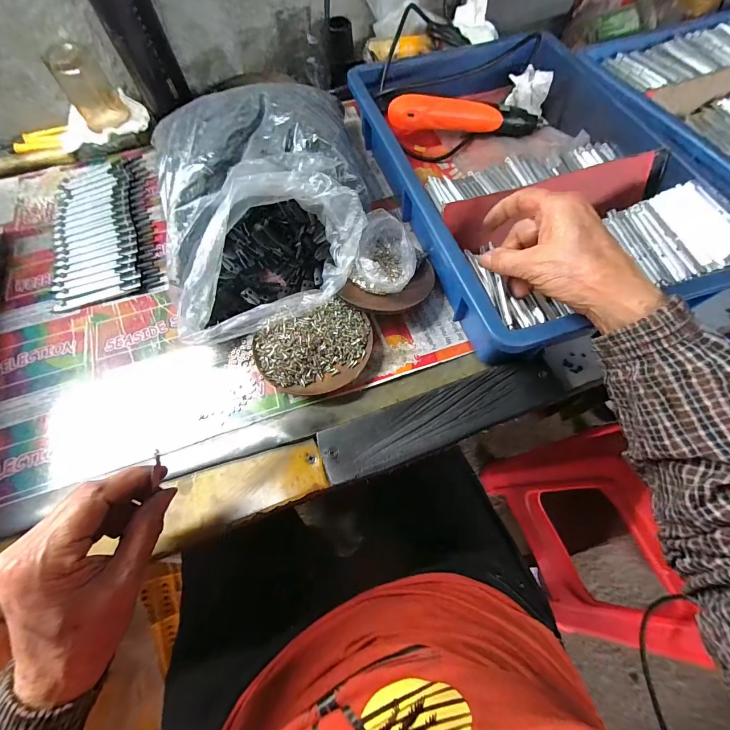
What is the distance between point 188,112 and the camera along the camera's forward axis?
358 mm

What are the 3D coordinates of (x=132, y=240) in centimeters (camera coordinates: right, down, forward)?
(-27.8, -14.9, 39.7)

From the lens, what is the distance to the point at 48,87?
17.50 inches

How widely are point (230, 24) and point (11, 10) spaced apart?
242mm

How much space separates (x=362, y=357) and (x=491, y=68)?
18.25 inches

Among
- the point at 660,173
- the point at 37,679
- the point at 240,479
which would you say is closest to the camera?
the point at 37,679

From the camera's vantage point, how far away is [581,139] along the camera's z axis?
1.300ft

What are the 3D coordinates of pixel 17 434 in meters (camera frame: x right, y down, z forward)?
(-0.324, 0.065, 0.310)

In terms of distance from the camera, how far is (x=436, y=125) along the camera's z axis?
1.453 feet

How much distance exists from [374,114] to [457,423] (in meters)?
0.358

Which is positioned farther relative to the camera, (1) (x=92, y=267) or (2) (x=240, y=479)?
(1) (x=92, y=267)

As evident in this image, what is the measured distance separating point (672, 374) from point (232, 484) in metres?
0.328

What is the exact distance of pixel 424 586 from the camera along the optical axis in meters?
0.340

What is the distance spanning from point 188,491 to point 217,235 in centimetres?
22.8

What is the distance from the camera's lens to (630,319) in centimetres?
21.7

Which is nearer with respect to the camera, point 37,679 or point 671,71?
point 37,679

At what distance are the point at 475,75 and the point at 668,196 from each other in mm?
317

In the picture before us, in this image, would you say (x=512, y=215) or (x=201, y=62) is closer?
(x=512, y=215)

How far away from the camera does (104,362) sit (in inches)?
13.29

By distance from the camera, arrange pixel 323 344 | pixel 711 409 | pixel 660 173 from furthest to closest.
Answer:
pixel 660 173, pixel 323 344, pixel 711 409

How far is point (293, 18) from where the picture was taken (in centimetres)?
46.0

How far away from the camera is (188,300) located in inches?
12.21

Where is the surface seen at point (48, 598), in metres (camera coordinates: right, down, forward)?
(-0.163, 0.120, 0.171)
